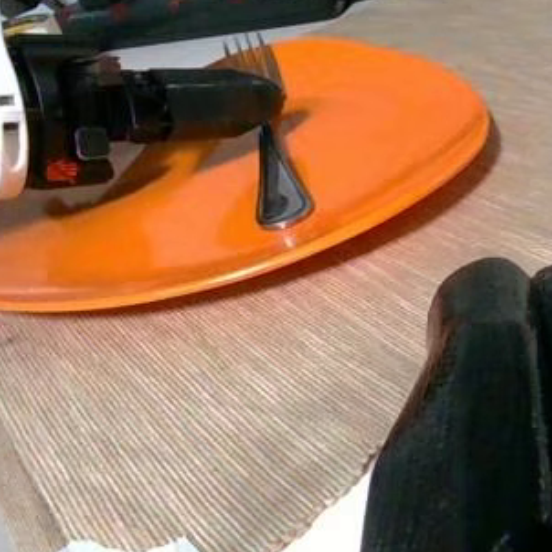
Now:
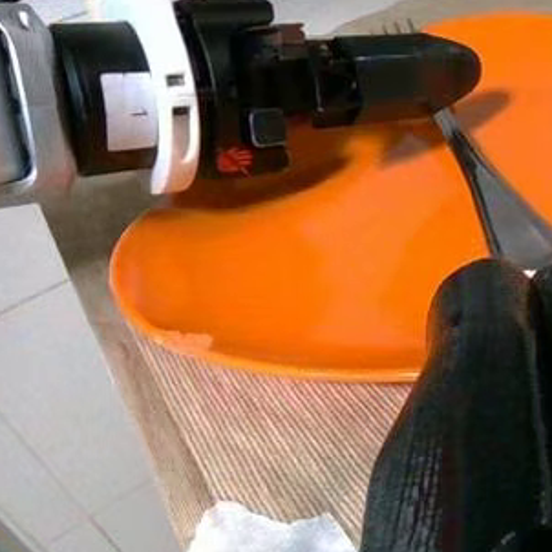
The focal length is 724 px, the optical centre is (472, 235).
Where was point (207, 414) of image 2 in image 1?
[62, 458]
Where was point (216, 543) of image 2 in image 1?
out of view
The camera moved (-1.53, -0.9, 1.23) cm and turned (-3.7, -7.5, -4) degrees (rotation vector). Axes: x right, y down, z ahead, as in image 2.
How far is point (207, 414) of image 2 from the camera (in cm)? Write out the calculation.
Same point in image 1: (62, 458)
Lens distortion: small
Corrected for the turn = (62, 458) rotated by (3.7, 7.5, 4) degrees = (173, 372)
Disparity in y = 372 - 414 = -42 px
Pixels from centre = 372 - 235 = 137 px
Depth = (focal length * move down - pixels from centre * move ahead) / disparity = (724 * (-0.9) - 137 * 1.23) / (-42) = (-651.6 - 168.51) / (-42) = -820.11 / (-42) = 19.5 cm
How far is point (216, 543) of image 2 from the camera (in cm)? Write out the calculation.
Same point in image 1: out of view, so can't triangulate
Estimated depth: about 16.7 cm
